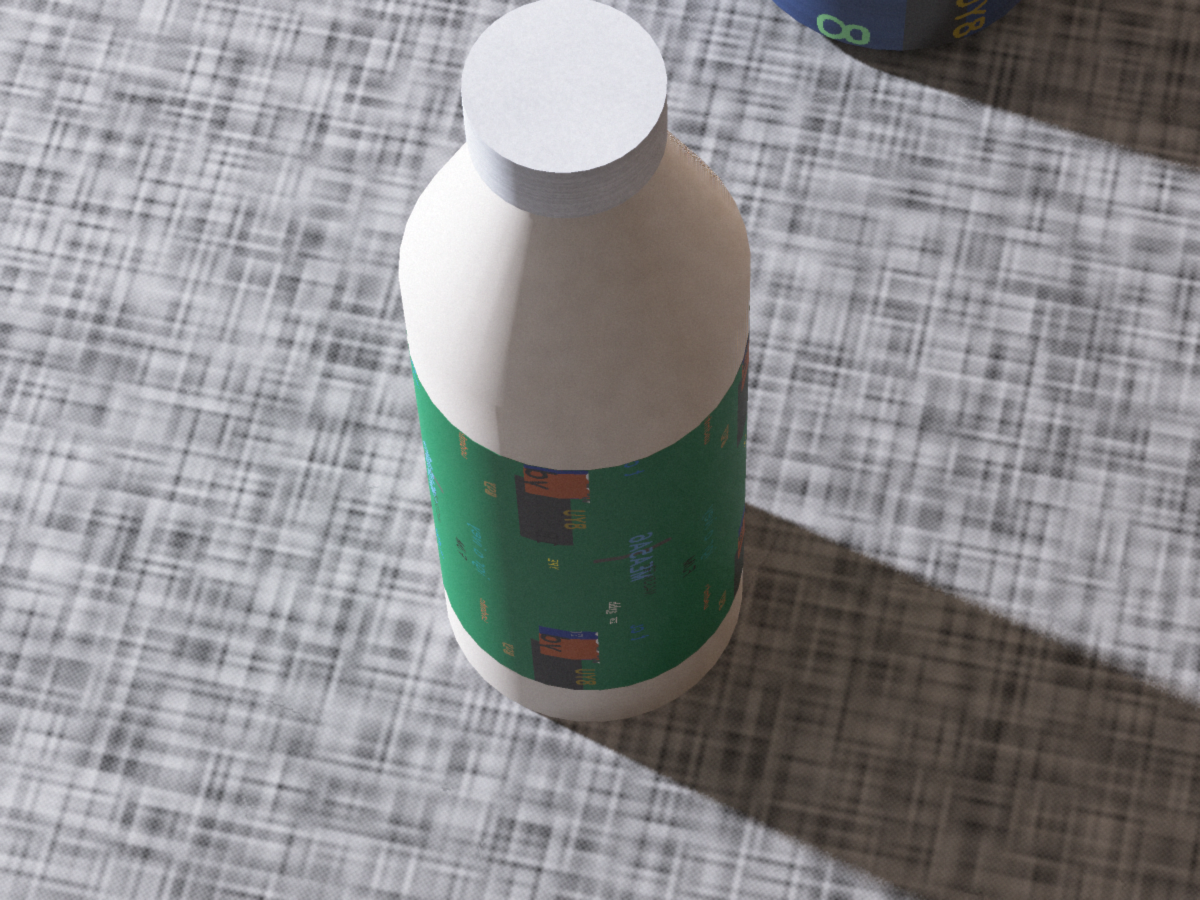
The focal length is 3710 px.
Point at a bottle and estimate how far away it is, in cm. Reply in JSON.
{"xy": [581, 372], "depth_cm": 56.9}
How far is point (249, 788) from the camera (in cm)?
67.9
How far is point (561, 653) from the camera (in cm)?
65.6
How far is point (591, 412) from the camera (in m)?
0.57
